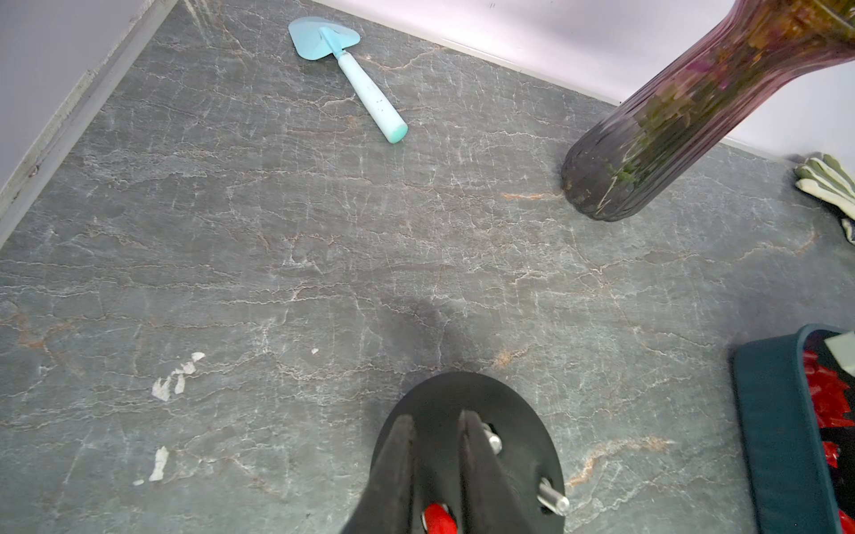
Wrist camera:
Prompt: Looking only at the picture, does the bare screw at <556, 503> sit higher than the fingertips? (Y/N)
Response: N

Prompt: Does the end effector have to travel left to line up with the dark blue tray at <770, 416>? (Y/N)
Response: N

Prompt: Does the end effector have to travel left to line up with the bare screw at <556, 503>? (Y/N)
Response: N

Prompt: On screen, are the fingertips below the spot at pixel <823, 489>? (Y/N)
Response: N

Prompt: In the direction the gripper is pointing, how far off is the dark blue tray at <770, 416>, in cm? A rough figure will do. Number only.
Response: 13

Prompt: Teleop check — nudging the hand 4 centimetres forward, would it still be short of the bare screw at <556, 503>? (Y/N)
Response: N

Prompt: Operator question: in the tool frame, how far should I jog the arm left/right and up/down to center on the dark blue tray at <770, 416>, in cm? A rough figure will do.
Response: 32 to the right / 16 down

